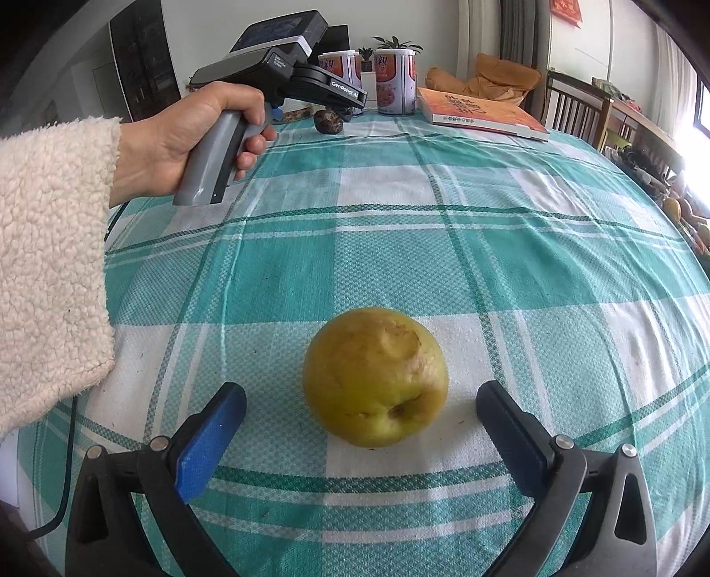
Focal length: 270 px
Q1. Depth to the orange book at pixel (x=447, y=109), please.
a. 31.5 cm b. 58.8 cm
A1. a

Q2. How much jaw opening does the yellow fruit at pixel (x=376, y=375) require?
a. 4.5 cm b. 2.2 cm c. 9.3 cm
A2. a

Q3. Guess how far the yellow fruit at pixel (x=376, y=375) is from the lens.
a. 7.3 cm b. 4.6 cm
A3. a

